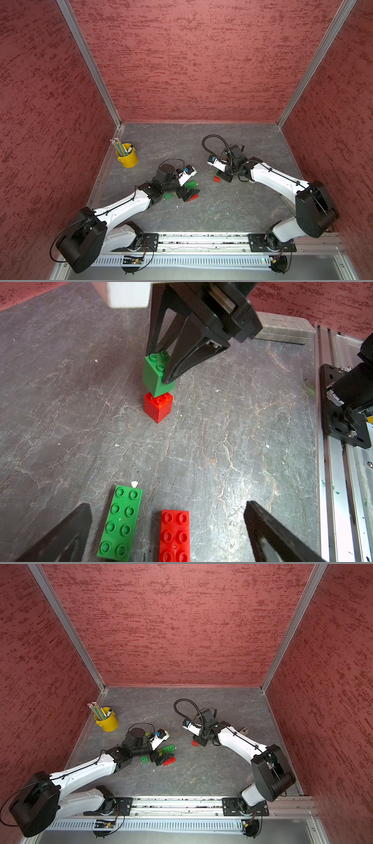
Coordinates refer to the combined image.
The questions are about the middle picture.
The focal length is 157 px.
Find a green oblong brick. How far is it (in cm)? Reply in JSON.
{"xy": [120, 524], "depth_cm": 16.8}
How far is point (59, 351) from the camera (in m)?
0.318
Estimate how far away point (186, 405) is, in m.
0.282
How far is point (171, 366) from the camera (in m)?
0.171
